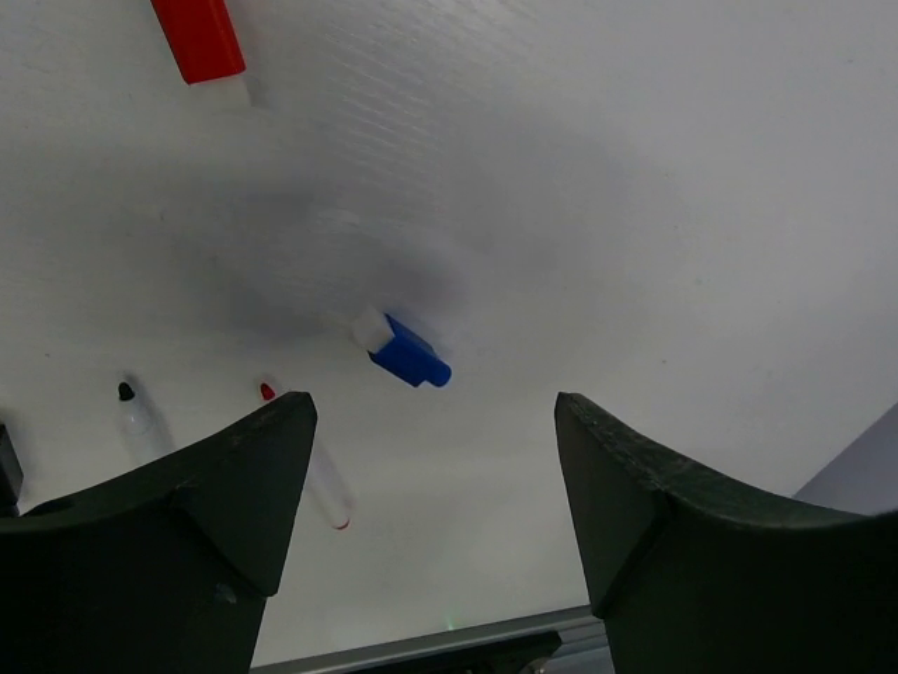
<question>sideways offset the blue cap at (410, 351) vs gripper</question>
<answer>0.7 cm to the left</answer>
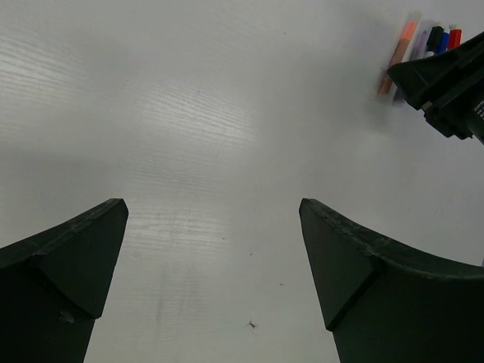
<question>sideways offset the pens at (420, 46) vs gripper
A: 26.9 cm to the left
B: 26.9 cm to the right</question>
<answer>B</answer>
